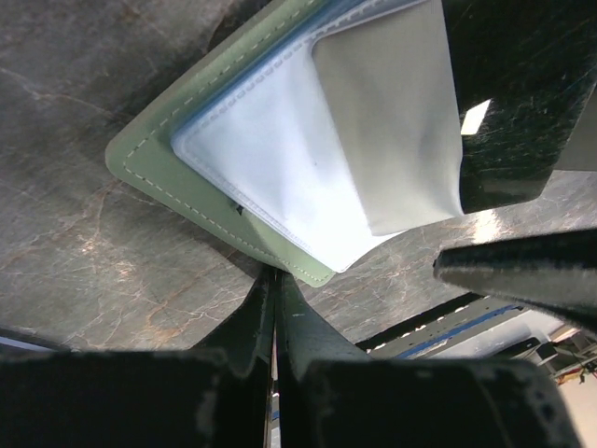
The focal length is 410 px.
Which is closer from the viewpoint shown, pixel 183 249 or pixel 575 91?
pixel 575 91

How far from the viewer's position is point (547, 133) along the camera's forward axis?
4.01 inches

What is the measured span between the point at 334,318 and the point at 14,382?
7.67 inches

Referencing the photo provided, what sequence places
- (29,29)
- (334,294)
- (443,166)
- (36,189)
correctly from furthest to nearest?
(334,294) > (443,166) > (36,189) > (29,29)

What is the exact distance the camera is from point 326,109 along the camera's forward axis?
0.285 feet

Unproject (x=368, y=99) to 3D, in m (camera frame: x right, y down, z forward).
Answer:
(0.015, -0.027, 0.087)

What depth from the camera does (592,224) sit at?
0.854 ft

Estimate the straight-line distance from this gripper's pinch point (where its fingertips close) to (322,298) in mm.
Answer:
45

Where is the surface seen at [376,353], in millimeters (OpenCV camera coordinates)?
(59, 99, 312)

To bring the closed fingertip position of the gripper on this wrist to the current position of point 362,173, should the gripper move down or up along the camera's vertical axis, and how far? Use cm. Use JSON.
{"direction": "up", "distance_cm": 3.2}

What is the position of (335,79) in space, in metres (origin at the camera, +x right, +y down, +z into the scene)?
(0.007, -0.029, 0.082)

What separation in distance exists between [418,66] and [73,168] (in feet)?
0.242

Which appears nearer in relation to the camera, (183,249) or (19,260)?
(19,260)

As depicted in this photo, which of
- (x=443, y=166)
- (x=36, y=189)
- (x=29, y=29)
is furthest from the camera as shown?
(x=443, y=166)

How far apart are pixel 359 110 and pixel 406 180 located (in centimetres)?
3.0

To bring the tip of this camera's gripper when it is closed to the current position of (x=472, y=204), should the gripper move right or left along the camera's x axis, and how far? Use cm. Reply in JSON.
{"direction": "right", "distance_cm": 6.1}

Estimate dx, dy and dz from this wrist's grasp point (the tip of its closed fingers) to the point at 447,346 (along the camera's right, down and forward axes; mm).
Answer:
(148, 96, 236)

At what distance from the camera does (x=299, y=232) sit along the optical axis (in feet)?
0.378

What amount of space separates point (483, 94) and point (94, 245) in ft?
0.328

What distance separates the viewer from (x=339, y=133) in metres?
0.094

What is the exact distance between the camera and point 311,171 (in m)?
0.099

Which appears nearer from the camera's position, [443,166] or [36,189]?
[36,189]

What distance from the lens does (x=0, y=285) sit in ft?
0.324

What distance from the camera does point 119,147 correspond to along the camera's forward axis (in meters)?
0.077

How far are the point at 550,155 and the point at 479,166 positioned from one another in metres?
0.017

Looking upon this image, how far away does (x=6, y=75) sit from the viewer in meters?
0.062
